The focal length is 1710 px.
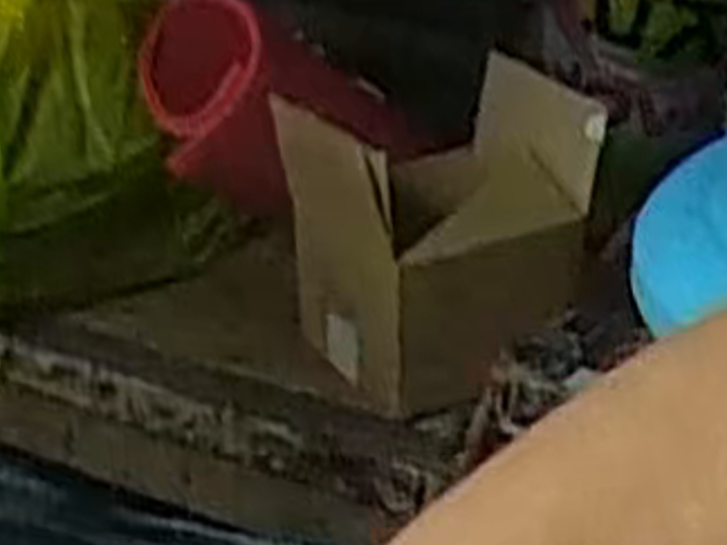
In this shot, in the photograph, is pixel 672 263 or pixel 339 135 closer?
pixel 672 263

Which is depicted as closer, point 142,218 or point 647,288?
point 647,288

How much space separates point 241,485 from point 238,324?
0.108 metres

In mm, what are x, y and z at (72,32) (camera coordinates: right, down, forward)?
(-183, -151, 1092)

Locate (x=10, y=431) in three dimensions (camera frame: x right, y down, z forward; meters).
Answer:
(-0.244, 0.110, 1.186)

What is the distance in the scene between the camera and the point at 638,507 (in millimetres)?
275

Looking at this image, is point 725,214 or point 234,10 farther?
point 234,10

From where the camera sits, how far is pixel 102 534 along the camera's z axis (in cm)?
42.4

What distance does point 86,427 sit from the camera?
3.792 feet

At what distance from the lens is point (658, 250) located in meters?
0.711

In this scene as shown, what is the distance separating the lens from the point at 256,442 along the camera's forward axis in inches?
41.29

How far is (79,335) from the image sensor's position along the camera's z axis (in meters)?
1.148

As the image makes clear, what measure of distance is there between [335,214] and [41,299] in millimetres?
252

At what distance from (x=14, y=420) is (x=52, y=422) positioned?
0.099 feet

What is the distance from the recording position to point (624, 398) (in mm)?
303

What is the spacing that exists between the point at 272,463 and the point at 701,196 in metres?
0.399

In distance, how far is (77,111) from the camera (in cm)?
109.0

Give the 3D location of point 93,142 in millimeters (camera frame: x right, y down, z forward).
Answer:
(-172, -82, 1098)

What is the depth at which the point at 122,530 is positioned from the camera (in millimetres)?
427

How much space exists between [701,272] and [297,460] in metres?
0.395

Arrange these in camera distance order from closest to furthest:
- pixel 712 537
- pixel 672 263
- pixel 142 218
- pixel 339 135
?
pixel 712 537, pixel 672 263, pixel 339 135, pixel 142 218

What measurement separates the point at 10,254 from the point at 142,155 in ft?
0.348

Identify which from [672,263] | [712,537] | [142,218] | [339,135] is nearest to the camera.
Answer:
[712,537]
